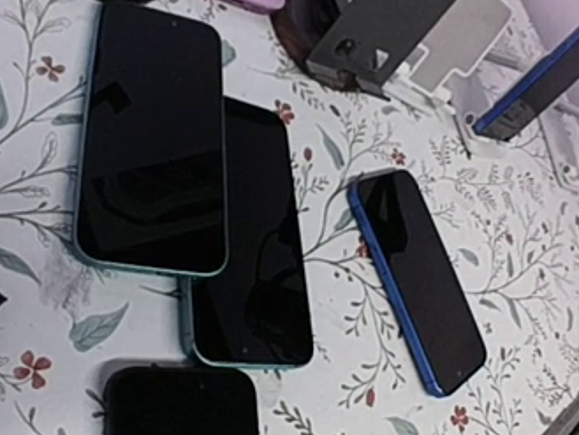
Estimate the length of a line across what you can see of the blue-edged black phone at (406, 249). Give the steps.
Actual size ≈ 14.6 cm
Endpoints: (375, 175), (462, 382)
Apparent size = sqrt((462 - 375)^2 + (382 - 175)^2) = 225 px
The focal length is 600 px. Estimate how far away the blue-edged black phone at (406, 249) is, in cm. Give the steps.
Depth = focal length * actual size / apparent size = 600 * 14.6 / 225 = 38.9 cm
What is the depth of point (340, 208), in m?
0.36
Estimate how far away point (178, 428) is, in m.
0.23
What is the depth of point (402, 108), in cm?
44.6
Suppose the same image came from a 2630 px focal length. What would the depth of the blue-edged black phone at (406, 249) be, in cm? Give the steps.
Depth = focal length * actual size / apparent size = 2630 * 14.6 / 225 = 170.7 cm
